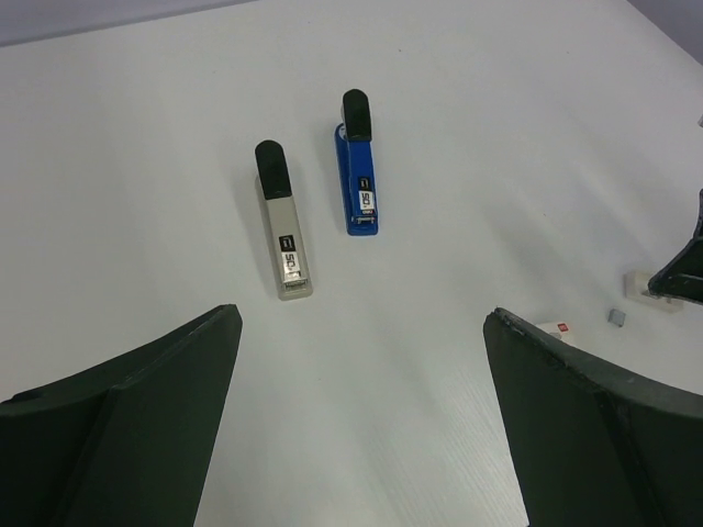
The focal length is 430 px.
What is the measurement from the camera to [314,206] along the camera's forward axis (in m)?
0.455

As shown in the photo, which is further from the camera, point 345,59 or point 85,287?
point 345,59

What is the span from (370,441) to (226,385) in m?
0.248

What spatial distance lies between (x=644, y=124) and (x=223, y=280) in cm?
57.8

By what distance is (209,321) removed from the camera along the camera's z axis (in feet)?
0.411

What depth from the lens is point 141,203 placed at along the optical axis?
0.435 meters

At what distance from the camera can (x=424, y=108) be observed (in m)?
0.541

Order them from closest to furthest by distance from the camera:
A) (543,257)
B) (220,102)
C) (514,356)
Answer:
(514,356), (543,257), (220,102)

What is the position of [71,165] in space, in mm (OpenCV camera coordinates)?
(-300, -104, 447)

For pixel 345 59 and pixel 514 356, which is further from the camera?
pixel 345 59

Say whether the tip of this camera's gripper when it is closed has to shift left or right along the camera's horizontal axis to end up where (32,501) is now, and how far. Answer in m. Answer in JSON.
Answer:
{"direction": "left", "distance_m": 0.048}

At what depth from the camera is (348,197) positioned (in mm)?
448

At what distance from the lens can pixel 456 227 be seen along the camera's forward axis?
0.463 metres

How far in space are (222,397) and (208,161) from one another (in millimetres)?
385

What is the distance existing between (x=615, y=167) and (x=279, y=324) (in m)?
0.452

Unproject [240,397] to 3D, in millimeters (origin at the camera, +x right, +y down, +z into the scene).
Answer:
(-99, 112, 360)

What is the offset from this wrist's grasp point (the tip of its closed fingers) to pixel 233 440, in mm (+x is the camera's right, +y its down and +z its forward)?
(-101, 123, 195)

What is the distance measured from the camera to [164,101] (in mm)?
501

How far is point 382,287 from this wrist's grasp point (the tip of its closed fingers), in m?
0.273

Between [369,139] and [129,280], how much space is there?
0.882 feet

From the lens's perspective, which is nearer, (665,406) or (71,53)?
(665,406)

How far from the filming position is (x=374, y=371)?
382mm

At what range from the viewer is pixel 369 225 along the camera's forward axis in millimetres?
436

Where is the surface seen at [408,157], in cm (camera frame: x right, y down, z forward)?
(5.9, -12.4, 50.0)

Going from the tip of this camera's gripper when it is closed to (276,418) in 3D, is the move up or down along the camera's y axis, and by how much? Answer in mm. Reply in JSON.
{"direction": "down", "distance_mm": 109}

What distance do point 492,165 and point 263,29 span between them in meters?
0.360

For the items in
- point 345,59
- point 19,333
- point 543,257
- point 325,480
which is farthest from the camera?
point 345,59
